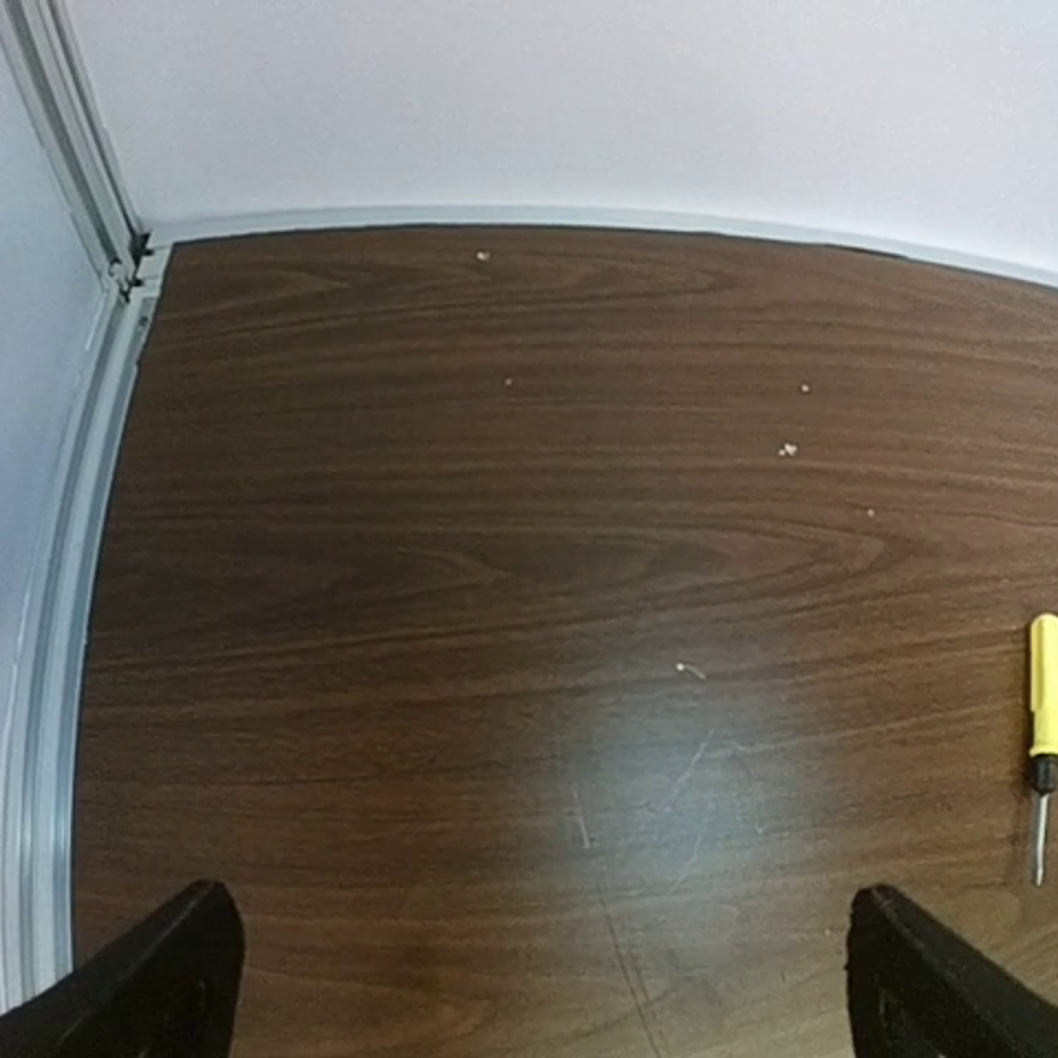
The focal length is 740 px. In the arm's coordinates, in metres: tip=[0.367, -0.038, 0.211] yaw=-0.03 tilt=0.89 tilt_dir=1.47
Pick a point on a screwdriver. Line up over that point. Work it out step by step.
Screwdriver: pixel (1048, 629)
Where the gripper would land: (497, 910)
Error right in the picture ~ 0.294 m
Error up in the picture ~ 0.121 m
Picture right, in the arm's axes = (cos(yaw), sin(yaw)) = (cos(-0.03), sin(-0.03)) = (1.000, -0.030)
Picture up, in the arm's axes = (-sin(yaw), cos(yaw)) = (0.030, 1.000)
Move = error right * picture right + error up * picture up = 0.294 * (1.000, -0.030) + 0.121 * (0.030, 1.000) = (0.298, 0.112) m
New position = tip + move = (0.367, -0.038) + (0.298, 0.112) = (0.665, 0.074) m
Distance to move = sqrt(0.298**2 + 0.112**2) = 0.318 m
Lined up before the move (within 0.02 m)? 0.318 >= 0.02, so no
